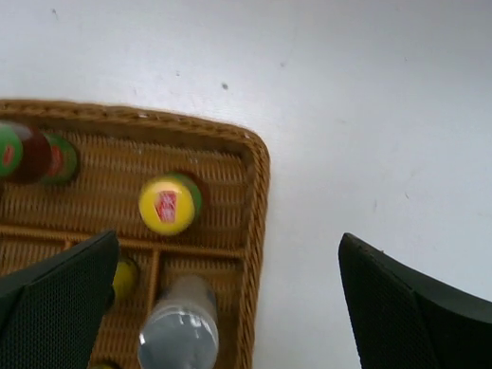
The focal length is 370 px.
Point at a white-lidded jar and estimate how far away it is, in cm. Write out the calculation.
Location: (178, 345)
Endpoints: (140, 332), (217, 332)
Size in pixels = 217 - 140 = 77 px
Real size: about 5.5 cm
Distance = focal length * real size / size in pixels = 370 * 5.5 / 77 = 26.4 cm
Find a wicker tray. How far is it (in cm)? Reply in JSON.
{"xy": [8, 227], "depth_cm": 34.9}
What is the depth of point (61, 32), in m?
0.410
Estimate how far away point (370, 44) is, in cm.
44.9
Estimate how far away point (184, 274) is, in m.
0.417
